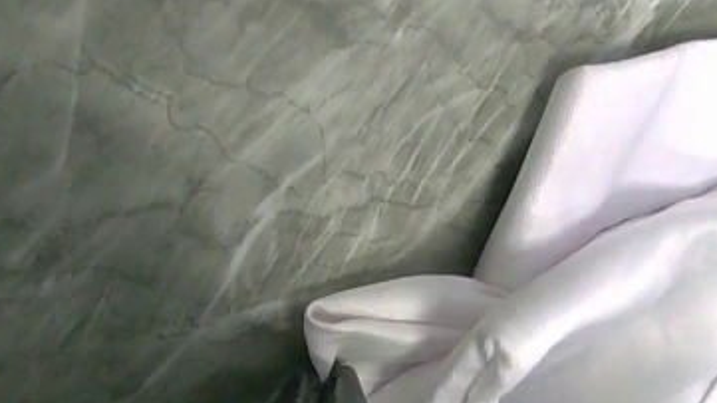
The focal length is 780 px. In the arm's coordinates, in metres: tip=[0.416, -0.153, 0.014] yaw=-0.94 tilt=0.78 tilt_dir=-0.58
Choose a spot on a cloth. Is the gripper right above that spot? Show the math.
Cloth: pixel (660, 296)
Where the gripper would land: (310, 368)
Error right in the picture ≈ 0.079 m
Error up in the picture ≈ -0.006 m (measured parallel to the ground, though from here the point appears above the landing spot)
Picture right, in the arm's axes = (cos(yaw), sin(yaw)) = (cos(-0.94), sin(-0.94)) = (0.590, -0.808)
Picture up, in the arm's axes = (-sin(yaw), cos(yaw)) = (0.808, 0.590)
Move = error right × picture right + error up × picture up = 0.079 × (0.590, -0.808) + (-0.006) × (0.808, 0.590) = (0.042, -0.067) m
New position = tip + move = (0.416, -0.153) + (0.042, -0.067) = (0.458, -0.220) m
Length of the move = √(0.042² + (-0.067)²) = 0.079 m
Lined up (within 0.02 m)? 0.079 ≥ 0.02, so no
